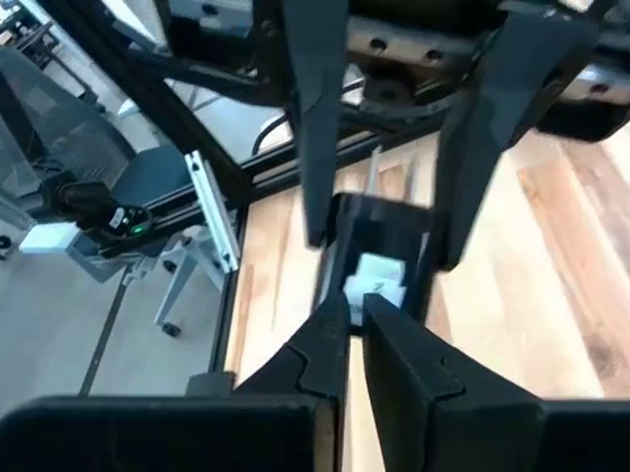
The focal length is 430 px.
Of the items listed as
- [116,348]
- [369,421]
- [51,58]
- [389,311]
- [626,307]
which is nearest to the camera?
[389,311]

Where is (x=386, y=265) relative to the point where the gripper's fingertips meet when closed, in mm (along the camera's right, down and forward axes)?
(8, -12, 0)

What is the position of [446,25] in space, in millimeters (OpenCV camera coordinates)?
(45, -72, 145)

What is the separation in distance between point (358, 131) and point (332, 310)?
1.495 ft

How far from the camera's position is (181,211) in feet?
2.04

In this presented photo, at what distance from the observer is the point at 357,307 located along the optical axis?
0.358ft

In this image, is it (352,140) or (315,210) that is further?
(352,140)

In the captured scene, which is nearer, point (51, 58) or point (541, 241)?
point (541, 241)

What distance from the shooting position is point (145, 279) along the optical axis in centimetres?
206.3

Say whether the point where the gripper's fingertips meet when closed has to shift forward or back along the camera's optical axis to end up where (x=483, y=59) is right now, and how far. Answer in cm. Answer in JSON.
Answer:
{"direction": "forward", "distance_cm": 1.9}

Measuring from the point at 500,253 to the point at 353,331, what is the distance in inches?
11.41

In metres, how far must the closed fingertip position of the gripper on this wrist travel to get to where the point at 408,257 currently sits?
0.02

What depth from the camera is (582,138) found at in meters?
0.17

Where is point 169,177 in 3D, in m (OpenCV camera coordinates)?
(-0.489, -0.197, 1.442)

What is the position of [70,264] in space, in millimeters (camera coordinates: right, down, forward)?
(-1455, 168, 2526)

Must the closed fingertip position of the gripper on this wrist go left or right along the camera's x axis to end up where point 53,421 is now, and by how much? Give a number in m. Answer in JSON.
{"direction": "left", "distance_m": 0.033}

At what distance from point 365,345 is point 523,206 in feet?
1.08

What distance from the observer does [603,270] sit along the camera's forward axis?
311 millimetres

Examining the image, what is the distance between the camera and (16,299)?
2.59 metres

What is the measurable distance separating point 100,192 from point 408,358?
64.3 centimetres

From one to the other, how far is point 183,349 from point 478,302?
152.7 cm

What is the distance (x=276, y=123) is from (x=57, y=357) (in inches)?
77.17

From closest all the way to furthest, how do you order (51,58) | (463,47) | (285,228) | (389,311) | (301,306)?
(389,311), (463,47), (301,306), (285,228), (51,58)

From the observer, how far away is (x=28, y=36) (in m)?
3.47

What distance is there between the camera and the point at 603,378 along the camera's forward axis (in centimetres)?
27.4

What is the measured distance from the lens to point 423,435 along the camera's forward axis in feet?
0.21

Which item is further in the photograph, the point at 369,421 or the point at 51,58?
the point at 51,58
